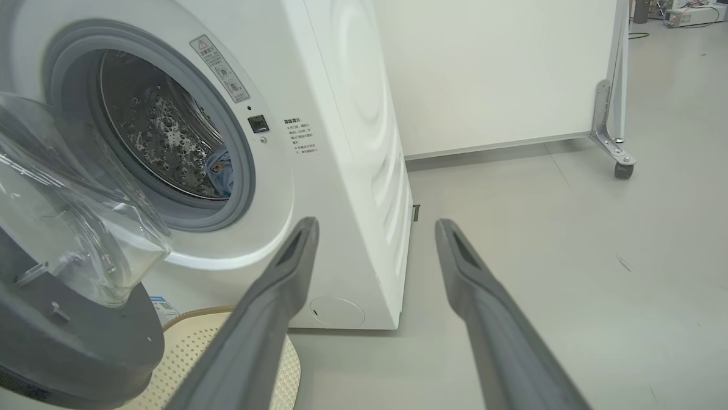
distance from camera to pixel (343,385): 54 centimetres.
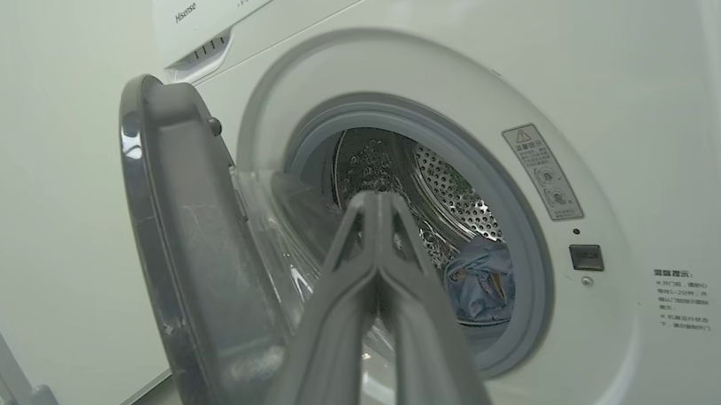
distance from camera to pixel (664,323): 28 centimetres.
